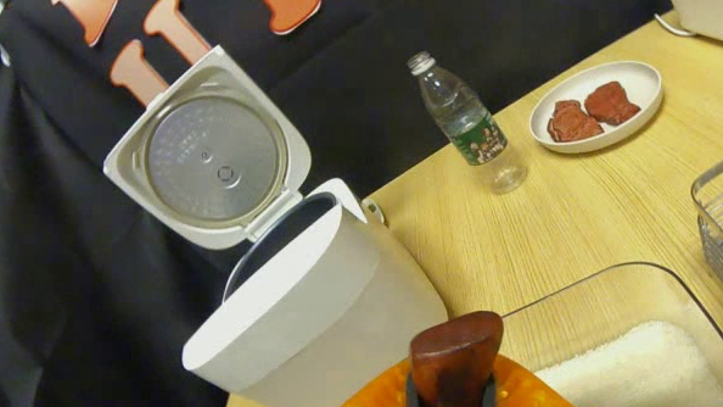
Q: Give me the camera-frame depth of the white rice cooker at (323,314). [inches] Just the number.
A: 11
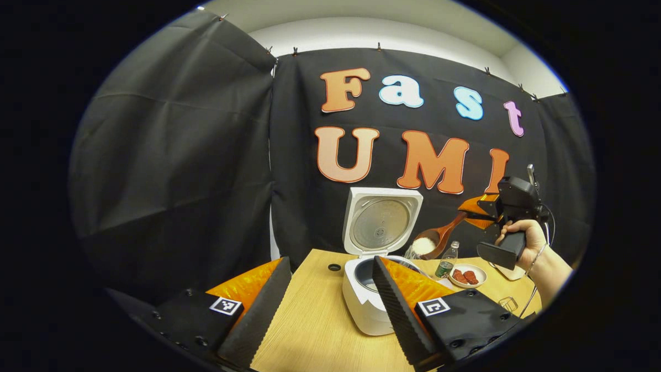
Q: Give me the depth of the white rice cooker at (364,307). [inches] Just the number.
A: 12
